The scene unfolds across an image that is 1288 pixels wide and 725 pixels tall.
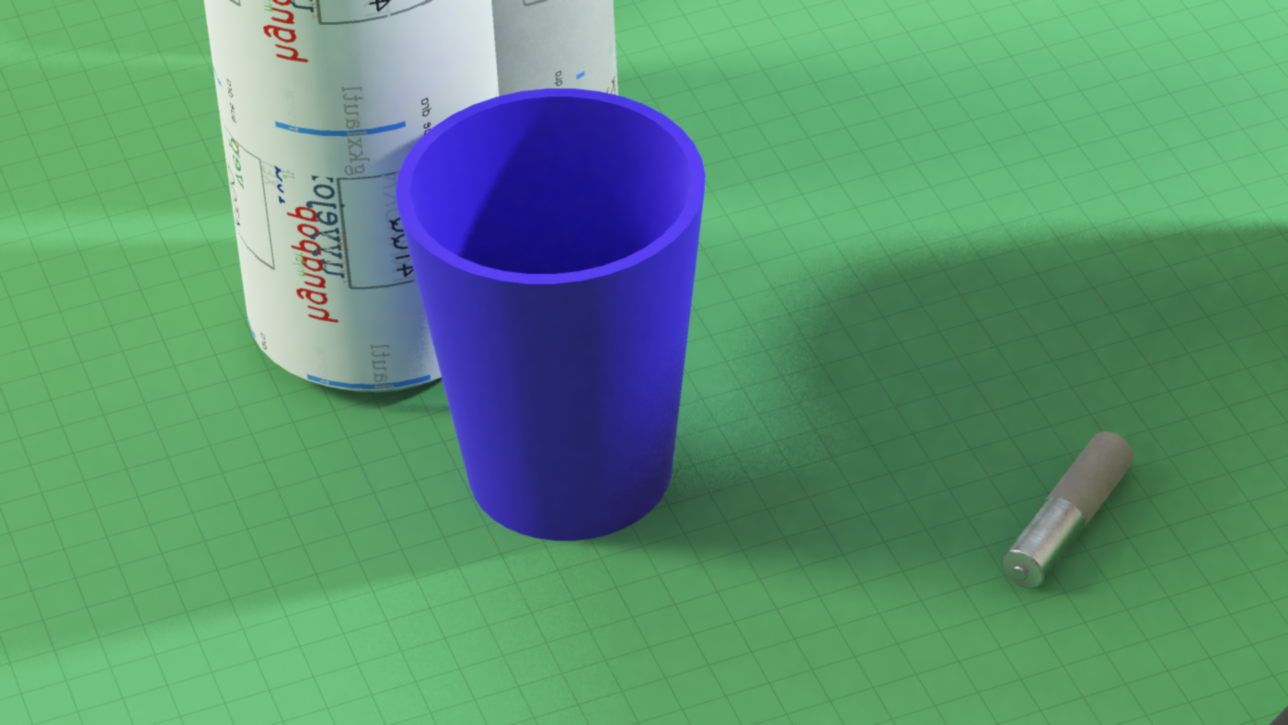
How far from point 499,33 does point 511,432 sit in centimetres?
12.0

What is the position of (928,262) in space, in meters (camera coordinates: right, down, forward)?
(0.068, -0.024, 0.951)

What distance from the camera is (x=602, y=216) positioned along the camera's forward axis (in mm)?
884

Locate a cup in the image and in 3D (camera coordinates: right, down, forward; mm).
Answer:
(560, 344), at (-17, -4, 836)

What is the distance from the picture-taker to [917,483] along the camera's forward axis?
0.894 m

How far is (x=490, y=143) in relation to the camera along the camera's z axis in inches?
34.30

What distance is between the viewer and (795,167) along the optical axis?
98.0 centimetres

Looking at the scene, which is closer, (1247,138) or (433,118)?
(433,118)

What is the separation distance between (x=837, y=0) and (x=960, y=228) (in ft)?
0.316

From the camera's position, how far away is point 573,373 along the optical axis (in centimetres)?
84.3

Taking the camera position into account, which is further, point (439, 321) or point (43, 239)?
point (43, 239)

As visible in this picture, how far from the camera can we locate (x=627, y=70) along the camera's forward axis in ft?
3.318

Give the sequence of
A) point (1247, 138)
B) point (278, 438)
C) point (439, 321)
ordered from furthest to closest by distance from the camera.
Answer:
point (1247, 138)
point (278, 438)
point (439, 321)

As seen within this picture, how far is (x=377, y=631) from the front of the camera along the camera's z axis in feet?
2.841

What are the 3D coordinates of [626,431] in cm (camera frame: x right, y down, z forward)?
(-0.4, 1.5, 86.3)

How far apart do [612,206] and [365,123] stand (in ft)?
0.191

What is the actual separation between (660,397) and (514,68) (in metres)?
0.116

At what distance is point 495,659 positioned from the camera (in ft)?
2.817
